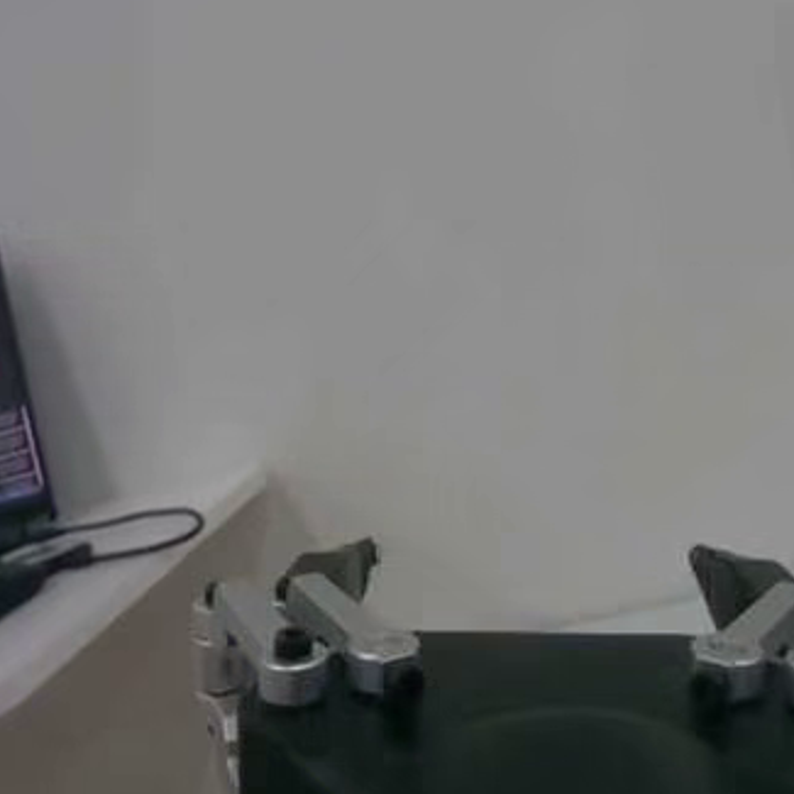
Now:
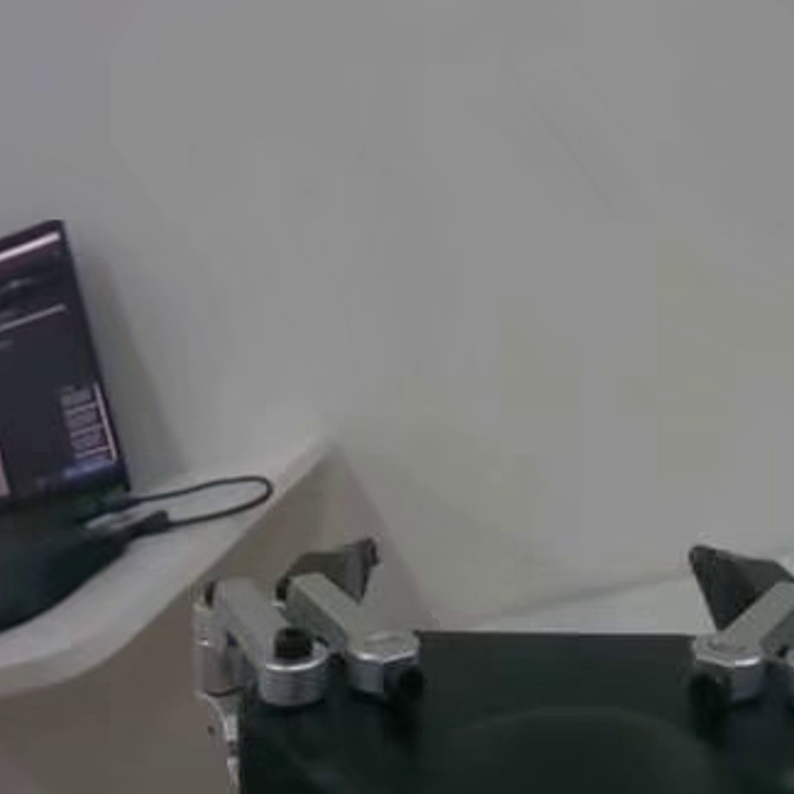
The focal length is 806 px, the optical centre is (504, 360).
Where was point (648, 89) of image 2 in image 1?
[601, 126]
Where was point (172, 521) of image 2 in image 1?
[95, 555]
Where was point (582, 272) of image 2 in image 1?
[531, 306]
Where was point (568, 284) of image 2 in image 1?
[516, 318]
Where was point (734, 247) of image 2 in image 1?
[682, 287]
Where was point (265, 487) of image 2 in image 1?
[195, 520]
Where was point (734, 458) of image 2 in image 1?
[678, 497]
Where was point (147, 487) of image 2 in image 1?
[74, 516]
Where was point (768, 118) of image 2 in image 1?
[718, 160]
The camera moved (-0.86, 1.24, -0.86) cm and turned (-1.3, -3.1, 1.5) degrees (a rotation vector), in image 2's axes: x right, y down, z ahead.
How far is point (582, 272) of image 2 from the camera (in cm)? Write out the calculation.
Same point in image 1: (531, 306)
Lens distortion: small
Without the rotation = (531, 306) rotated by (1.3, 3.1, -1.5) degrees = (573, 286)
Disparity in y = 286 - 272 = 14 px
Pixels from centre = 286 - 360 = -74 px
Depth = (focal length * move down - pixels from centre * move ahead) / disparity = (806 * 1.24 - (-74) * (-0.86)) / 14 = (999.44 - 63.64) / 14 = 935.8 / 14 = 66.8 cm
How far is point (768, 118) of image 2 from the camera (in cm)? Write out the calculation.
Same point in image 1: (718, 160)
Lens distortion: small
Without the rotation = (718, 160) rotated by (1.3, 3.1, -1.5) degrees = (761, 131)
Disparity in y = 131 - 118 = 13 px
Pixels from centre = 131 - 360 = -229 px
Depth = (focal length * move down - pixels from centre * move ahead) / disparity = (806 * 1.24 - (-229) * (-0.86)) / 13 = (999.44 - 196.94) / 13 = 802.5 / 13 = 61.7 cm
